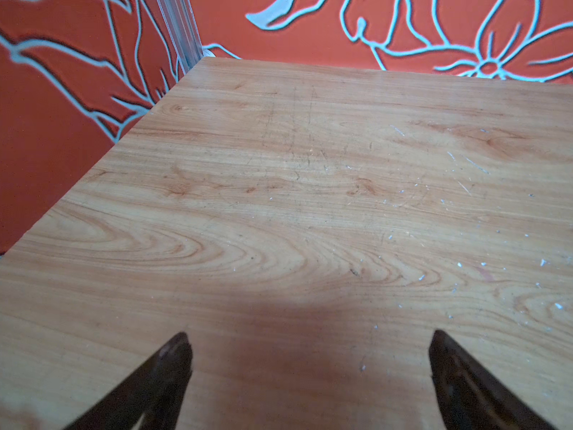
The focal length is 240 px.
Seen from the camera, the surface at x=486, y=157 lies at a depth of 24.0 centimetres.
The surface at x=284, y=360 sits 15.4 centimetres from the camera.
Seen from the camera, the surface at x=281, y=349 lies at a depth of 15.7 centimetres.
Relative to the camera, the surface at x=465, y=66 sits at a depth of 35.9 centimetres.
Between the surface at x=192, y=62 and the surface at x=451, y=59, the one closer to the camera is the surface at x=451, y=59.
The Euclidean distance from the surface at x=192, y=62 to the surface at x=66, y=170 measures 27.2 centimetres.
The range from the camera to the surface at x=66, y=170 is 29.8 centimetres.
